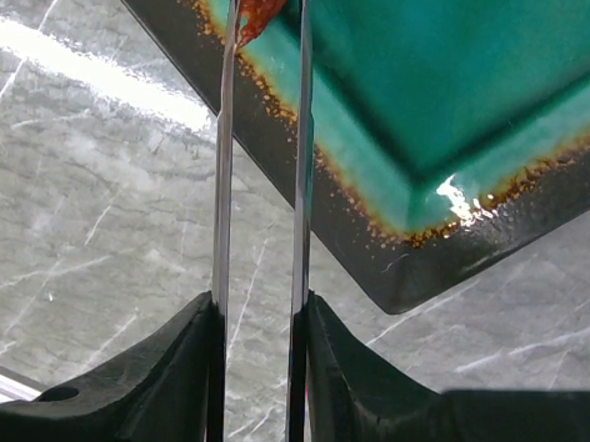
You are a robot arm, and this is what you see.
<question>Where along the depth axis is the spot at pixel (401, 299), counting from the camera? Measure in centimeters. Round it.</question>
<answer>About 23 cm.</answer>
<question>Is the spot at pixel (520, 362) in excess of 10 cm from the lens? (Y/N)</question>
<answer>Y.</answer>
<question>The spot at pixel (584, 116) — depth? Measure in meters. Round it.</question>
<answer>About 0.20 m.</answer>
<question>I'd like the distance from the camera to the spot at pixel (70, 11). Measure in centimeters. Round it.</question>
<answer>About 22 cm.</answer>
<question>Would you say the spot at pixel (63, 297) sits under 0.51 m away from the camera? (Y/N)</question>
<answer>Y.</answer>
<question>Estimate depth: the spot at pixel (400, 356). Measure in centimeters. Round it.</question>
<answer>About 27 cm.</answer>
